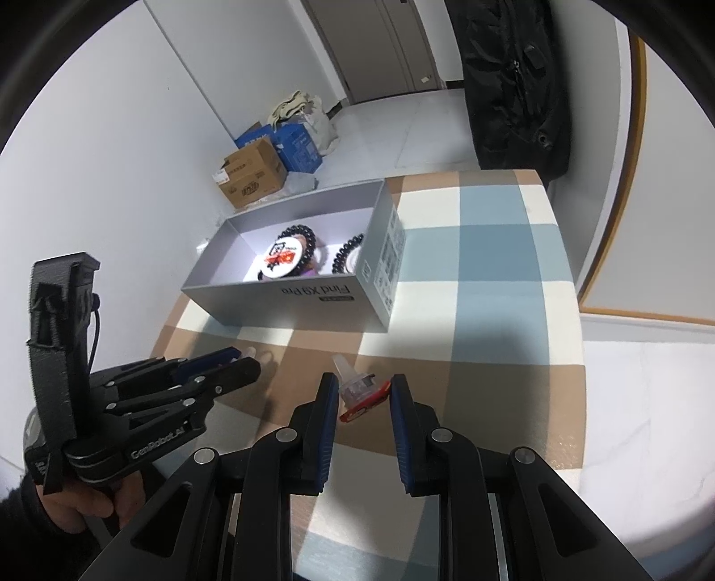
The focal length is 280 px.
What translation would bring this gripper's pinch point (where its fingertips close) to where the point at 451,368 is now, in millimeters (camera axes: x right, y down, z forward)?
(51, -2, 30)

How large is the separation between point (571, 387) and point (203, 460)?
177mm

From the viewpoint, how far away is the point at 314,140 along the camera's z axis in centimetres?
128.6

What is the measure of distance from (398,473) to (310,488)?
9.1 cm

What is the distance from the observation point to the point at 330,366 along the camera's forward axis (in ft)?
0.621

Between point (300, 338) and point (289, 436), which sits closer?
point (289, 436)

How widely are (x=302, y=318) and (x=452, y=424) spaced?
126mm

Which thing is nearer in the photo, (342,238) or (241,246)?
(342,238)

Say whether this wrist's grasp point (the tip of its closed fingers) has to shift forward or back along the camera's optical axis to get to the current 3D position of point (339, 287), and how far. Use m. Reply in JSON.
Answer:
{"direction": "forward", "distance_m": 0.023}

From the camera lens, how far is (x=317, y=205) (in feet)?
0.731

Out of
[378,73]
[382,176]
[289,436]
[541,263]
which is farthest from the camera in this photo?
[378,73]

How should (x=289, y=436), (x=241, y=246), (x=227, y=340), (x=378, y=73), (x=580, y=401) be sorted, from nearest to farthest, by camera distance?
(x=289, y=436) → (x=580, y=401) → (x=227, y=340) → (x=241, y=246) → (x=378, y=73)

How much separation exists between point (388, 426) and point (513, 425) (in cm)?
7.3

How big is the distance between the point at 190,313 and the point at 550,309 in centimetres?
36.5

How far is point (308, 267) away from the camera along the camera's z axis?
0.232 metres

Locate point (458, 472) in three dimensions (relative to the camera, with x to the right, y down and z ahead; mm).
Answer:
(24, 41, 59)

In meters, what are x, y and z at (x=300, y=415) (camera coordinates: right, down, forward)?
(-0.022, 0.036, 0.087)

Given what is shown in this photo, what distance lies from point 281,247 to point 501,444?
8.79 inches

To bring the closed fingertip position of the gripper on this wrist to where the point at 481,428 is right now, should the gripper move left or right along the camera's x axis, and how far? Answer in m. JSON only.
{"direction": "right", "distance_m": 0.063}

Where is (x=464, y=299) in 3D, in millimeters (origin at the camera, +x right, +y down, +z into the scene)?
(69, -8, 182)

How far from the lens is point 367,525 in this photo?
12.1 cm

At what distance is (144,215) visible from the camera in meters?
0.755

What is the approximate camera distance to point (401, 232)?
0.736ft

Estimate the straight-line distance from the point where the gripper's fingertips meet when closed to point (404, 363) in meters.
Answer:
0.049

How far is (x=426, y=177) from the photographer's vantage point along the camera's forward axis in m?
0.279

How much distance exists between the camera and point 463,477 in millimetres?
57
